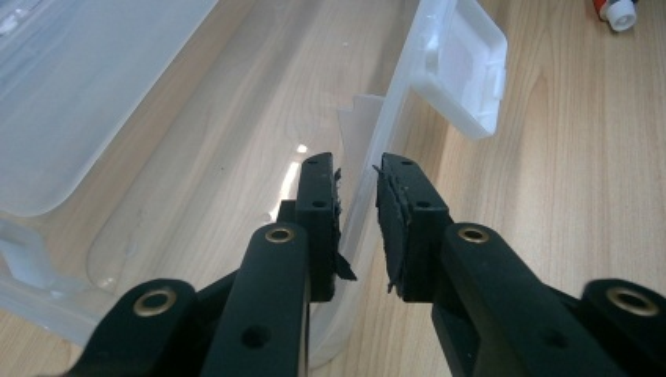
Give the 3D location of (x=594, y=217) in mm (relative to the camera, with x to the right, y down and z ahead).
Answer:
(146, 16, 189)

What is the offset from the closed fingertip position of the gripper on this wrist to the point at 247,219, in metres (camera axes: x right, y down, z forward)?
(-0.064, 0.017, 0.103)

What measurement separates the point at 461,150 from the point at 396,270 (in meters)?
0.155

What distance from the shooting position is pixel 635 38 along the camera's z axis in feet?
0.809

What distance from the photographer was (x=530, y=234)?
0.620 ft

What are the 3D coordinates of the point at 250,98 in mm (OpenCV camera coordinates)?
(-64, -70, 265)

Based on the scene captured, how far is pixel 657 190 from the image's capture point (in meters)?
0.192

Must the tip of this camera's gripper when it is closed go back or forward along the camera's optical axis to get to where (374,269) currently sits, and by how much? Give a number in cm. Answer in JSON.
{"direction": "forward", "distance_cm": 7.8}

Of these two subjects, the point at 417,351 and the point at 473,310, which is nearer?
the point at 473,310

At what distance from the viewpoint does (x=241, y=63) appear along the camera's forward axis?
0.286m

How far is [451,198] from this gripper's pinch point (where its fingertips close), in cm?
11.1

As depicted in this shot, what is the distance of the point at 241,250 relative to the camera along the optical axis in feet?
0.672

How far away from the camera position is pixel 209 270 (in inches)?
7.90

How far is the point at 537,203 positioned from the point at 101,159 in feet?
0.981

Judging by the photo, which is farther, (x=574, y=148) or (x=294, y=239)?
(x=574, y=148)

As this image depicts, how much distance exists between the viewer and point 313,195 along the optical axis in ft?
0.296

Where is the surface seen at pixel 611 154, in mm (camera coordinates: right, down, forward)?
(170, -21, 206)

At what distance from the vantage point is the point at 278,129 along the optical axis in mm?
246

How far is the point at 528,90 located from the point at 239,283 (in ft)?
0.811

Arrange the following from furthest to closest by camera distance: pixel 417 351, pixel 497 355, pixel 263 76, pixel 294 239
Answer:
pixel 263 76 > pixel 417 351 > pixel 294 239 > pixel 497 355

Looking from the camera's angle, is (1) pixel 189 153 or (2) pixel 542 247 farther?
(1) pixel 189 153

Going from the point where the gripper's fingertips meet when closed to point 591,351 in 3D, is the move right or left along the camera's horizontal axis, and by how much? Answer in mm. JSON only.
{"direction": "right", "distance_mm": 27}

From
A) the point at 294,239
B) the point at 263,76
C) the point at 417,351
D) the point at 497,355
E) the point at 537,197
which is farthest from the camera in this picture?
the point at 263,76

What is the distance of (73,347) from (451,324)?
216mm

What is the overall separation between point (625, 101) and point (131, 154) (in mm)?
345

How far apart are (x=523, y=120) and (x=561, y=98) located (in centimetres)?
3.3

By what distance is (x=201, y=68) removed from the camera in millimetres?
290
